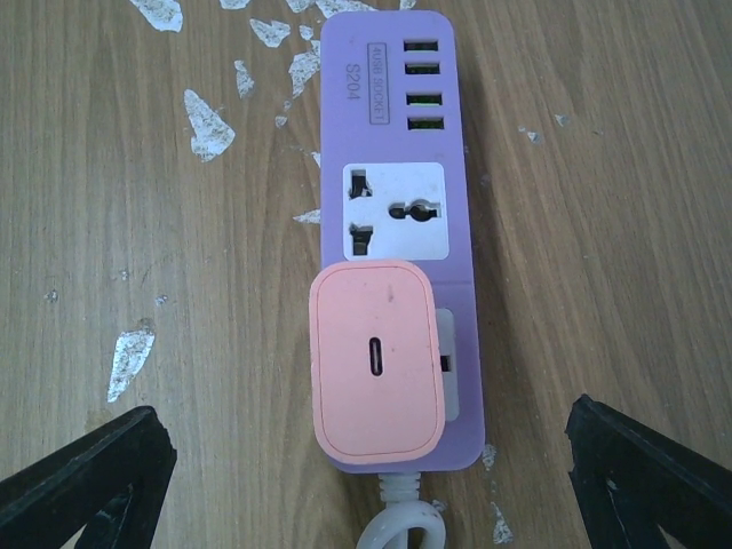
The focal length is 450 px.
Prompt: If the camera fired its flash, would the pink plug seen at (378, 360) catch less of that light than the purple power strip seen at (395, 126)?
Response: No.

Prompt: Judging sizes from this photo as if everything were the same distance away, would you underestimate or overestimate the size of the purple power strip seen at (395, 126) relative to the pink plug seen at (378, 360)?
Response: Underestimate.

